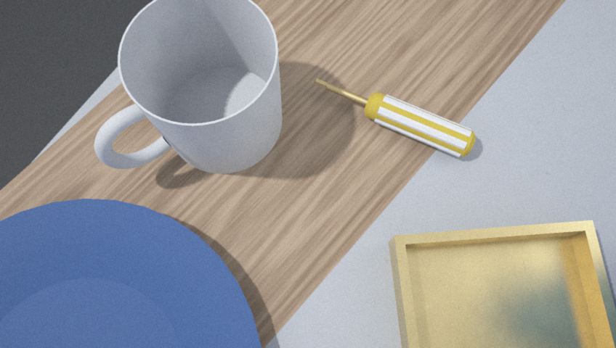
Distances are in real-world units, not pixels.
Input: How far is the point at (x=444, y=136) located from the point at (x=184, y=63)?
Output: 191 mm.
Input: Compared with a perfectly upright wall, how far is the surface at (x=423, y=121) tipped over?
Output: 83 deg.
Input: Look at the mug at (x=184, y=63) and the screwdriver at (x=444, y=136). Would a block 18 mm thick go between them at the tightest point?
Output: Yes.
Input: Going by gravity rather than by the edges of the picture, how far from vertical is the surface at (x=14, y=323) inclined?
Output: 90 deg.
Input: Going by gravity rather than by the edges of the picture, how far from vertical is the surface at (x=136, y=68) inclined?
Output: 1 deg.
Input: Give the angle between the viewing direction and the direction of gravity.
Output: 18 deg.
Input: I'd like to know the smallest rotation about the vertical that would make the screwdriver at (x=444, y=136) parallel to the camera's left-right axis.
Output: 25 deg.
